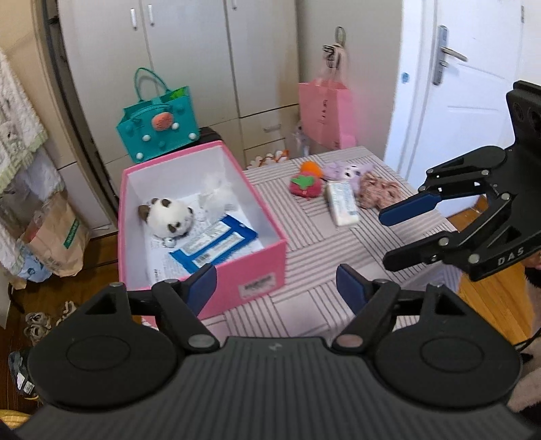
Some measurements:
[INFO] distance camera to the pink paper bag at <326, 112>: 95.4 centimetres
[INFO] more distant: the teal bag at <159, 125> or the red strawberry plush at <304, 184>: the teal bag
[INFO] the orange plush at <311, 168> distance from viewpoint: 53.2 centimetres
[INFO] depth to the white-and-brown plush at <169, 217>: 39.2 centimetres
